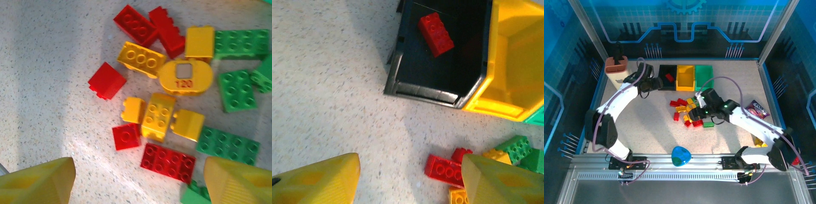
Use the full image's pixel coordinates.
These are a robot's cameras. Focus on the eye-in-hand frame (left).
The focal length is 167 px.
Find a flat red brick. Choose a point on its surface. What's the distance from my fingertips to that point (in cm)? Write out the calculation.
Where the fingertips would meet: pixel (139, 165), depth ≈ 9.3 cm
Flat red brick: pixel (168, 162), depth ≈ 20.2 cm
Forward = object depth − fingertip depth = 20.2 − 9.3 = 10.9 cm
Right of the fingertips ≈ 3.8 cm
Down from the fingertips ≈ 3.7 cm
Total distance = √(forward² + right² + down²) = √(10.9² + 3.8² + 3.7²) = 12.1 cm
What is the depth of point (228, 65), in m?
0.220
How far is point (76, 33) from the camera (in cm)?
28.4
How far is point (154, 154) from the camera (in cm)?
21.0
